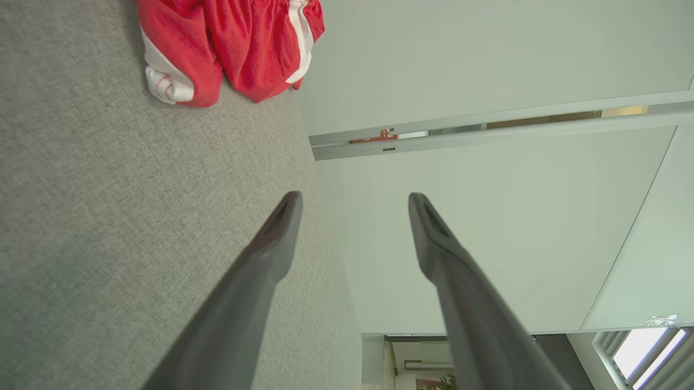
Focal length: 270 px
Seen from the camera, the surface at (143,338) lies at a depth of 14 cm.
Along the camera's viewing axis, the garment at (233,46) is 18 cm out.
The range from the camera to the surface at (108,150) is 13 cm.
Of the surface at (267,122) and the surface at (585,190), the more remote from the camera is the surface at (585,190).
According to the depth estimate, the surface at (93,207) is 12 cm from the camera.
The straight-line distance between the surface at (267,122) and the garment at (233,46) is 10 cm.
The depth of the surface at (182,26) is 14 cm.
